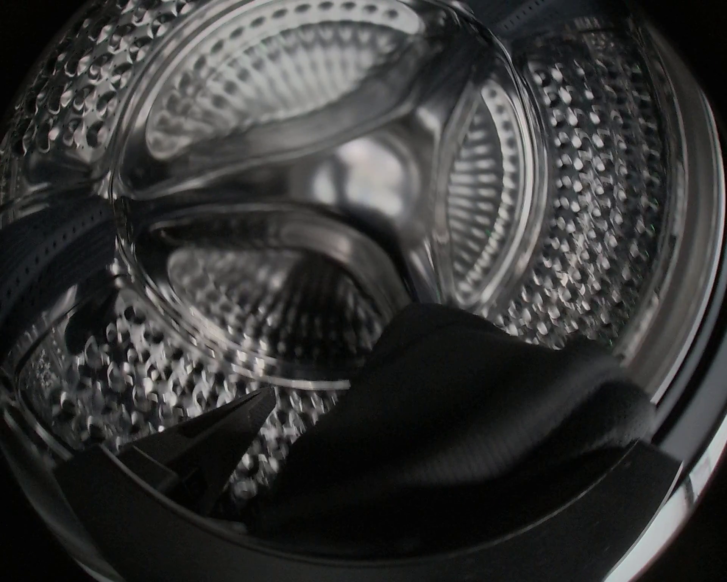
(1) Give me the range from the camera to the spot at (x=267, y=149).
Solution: roughly 11 cm
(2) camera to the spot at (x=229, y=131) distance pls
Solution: roughly 10 cm
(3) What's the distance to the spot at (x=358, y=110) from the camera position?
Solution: roughly 11 cm
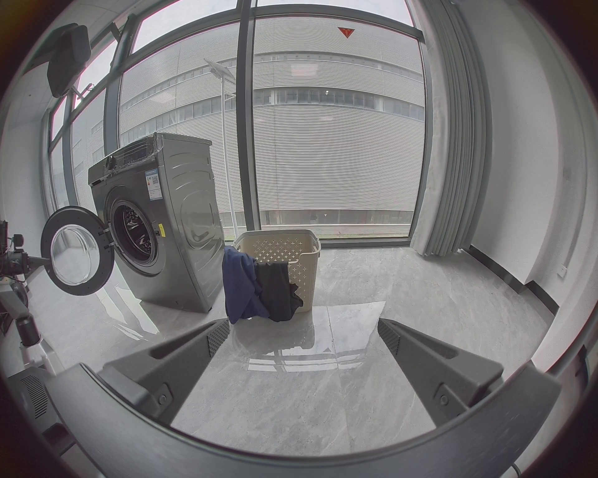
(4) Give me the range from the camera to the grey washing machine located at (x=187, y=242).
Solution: roughly 60 cm
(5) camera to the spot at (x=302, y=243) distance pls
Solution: roughly 85 cm
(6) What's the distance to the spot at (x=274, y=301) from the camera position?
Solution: roughly 63 cm
